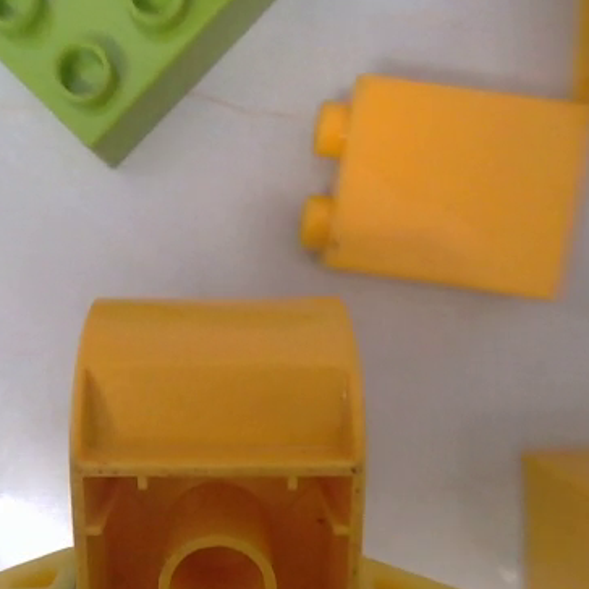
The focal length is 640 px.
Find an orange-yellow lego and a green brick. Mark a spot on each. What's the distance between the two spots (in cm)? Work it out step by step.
Orange-yellow lego: at (457, 191), depth ~ 10.2 cm
Green brick: at (107, 46), depth ~ 9.9 cm
Gap in the image plane ~ 6.0 cm
Depth gap = 10.2 - 9.9 = 0.3 cm
Total distance = sqrt(gap in the image plane**2 + depth gap**2) = sqrt(6.0**2 + 0.3**2) = 6.0 cm
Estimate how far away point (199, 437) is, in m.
0.071
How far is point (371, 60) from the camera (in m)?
0.115
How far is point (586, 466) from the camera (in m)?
0.110
